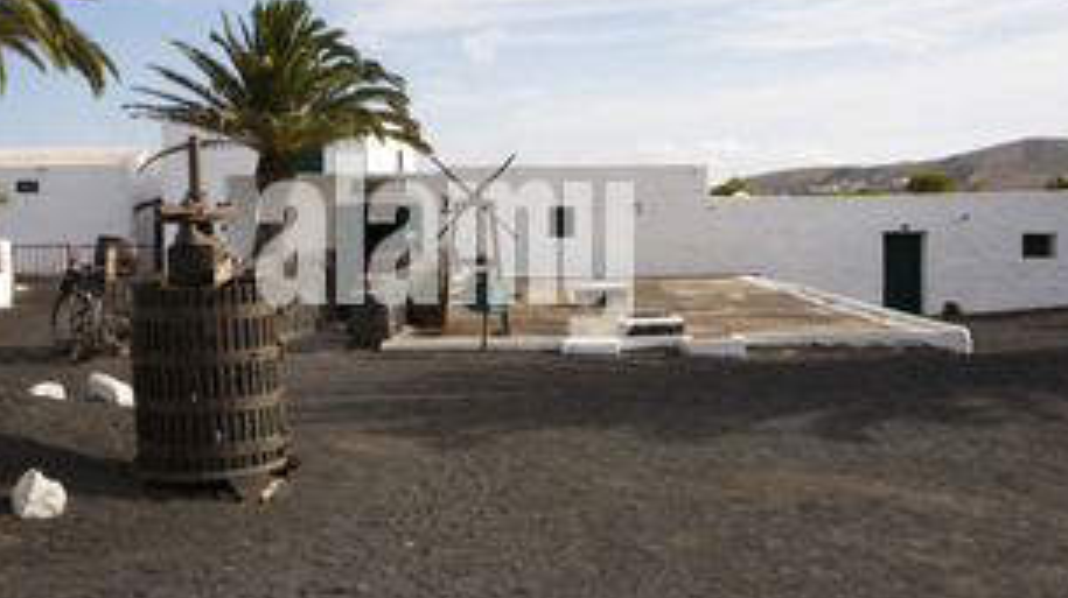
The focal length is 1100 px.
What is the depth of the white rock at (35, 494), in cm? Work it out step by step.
Edge pixels: (10, 494), (67, 494)
Real size ≈ 32.3 cm
Size in the image = 67 − 10 = 57 px
Depth = focal length × real size ÷ size in the image = 1100 × 32.3 ÷ 57 = 623.3 cm
